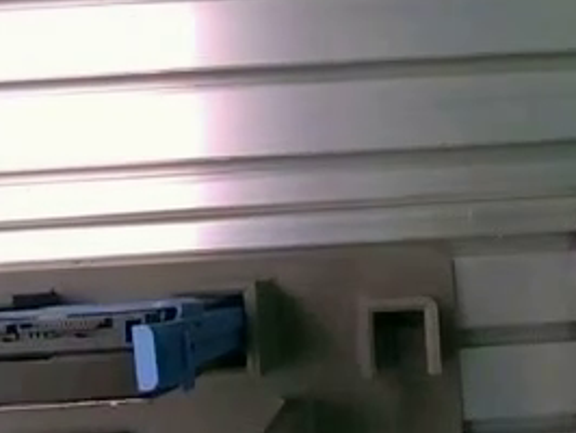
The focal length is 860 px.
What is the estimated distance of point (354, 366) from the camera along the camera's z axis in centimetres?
36.3

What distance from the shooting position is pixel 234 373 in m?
0.36

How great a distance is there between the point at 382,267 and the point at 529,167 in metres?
0.08

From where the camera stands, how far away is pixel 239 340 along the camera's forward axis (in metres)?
0.32

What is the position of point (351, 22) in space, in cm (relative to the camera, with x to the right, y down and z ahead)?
(2.8, -8.5, 37.6)

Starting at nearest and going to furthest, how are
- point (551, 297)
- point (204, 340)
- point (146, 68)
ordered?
point (204, 340), point (551, 297), point (146, 68)

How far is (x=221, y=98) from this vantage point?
380 millimetres

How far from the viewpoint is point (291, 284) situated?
1.208ft

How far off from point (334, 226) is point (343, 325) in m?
0.04

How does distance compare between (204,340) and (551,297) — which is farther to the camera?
(551,297)

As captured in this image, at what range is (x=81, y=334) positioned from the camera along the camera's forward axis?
0.23 m

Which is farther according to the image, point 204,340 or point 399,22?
point 399,22

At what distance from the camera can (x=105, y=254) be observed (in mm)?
383

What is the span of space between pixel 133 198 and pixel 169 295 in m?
0.05

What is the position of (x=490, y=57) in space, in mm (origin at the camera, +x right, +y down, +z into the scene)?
(89, -70, 369)

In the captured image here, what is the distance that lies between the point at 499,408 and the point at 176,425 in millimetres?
137

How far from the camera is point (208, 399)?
1.204 ft

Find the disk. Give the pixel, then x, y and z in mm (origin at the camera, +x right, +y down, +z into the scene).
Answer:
(16, 345), at (-68, 33, 227)
